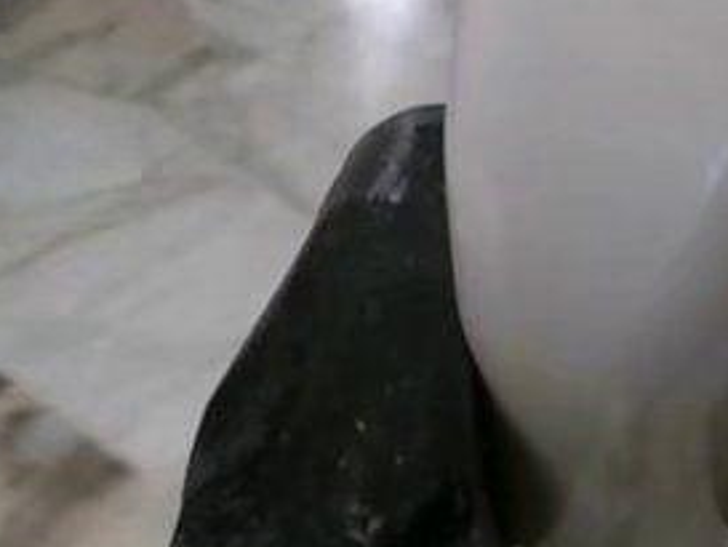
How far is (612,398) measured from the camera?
0.059 m

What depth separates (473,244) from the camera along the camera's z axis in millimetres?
59

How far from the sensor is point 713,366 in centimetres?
5.6

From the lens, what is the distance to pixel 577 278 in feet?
0.182

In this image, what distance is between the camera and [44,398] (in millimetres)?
1160

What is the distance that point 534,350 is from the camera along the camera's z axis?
0.193ft

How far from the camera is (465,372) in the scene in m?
0.059

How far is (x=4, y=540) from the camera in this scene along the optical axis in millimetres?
1046
